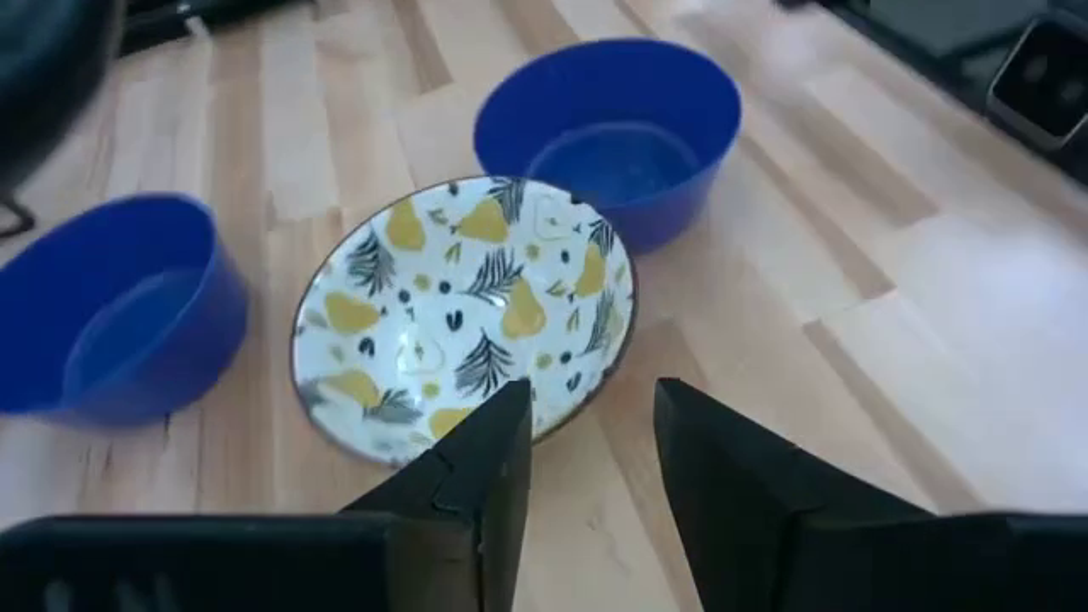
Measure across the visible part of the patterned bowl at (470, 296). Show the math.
True size: about 12.1 cm
Edge pixels: (292, 347), (635, 284)
Size in the image = sqrt((635 - 292)^2 + (347 - 284)^2) = 349 px
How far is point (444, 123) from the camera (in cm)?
34.8
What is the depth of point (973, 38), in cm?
30.1
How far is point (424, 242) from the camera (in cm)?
23.4
